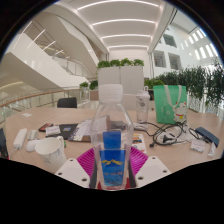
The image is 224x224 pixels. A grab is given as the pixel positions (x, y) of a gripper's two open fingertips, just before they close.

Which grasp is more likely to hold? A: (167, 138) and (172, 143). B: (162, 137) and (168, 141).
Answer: B

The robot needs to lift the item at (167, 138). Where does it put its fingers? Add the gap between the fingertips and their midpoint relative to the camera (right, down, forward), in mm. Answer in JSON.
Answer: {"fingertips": [[162, 136], [167, 141]], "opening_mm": 45, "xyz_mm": [236, 125, 326]}

